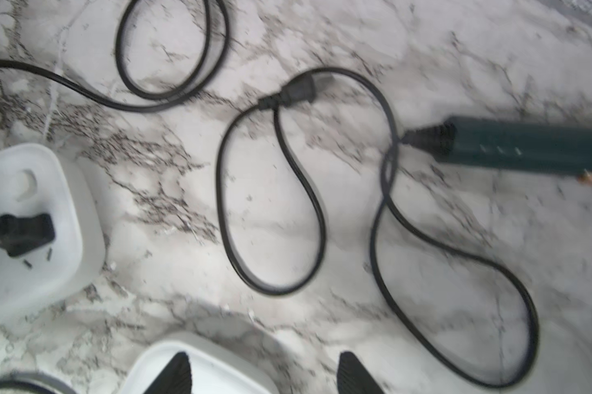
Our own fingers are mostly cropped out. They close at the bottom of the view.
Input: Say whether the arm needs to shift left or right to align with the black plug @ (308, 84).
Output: right
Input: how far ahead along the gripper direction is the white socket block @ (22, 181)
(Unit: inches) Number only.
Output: 3.9
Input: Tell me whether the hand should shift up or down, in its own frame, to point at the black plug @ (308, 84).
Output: up
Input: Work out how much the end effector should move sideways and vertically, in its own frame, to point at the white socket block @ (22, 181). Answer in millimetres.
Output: left: 156, up: 29
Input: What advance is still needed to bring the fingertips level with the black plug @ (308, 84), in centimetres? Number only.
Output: 17.6
